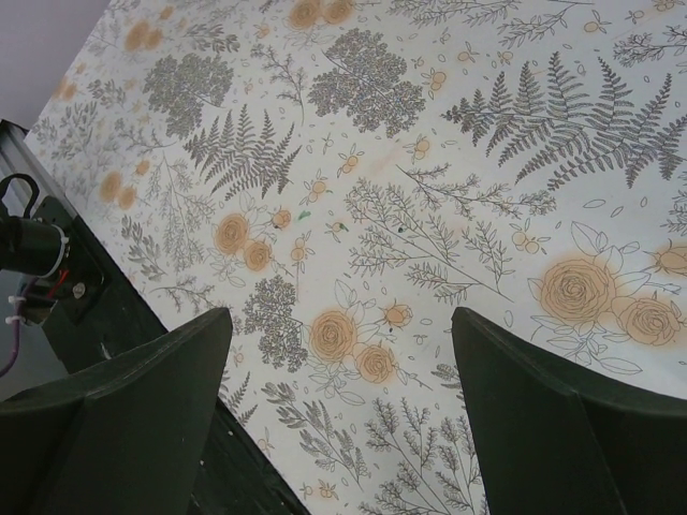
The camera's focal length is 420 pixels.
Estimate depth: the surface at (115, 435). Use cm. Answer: 7.5 centimeters.
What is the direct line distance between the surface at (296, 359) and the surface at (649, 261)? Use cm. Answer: 24.8 centimeters.
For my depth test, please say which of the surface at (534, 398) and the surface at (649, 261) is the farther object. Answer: The surface at (649, 261).
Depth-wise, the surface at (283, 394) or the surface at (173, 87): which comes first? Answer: The surface at (283, 394).
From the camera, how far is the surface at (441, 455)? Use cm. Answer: 27.2 centimeters.
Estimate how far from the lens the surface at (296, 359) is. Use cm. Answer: 33.6 centimeters.
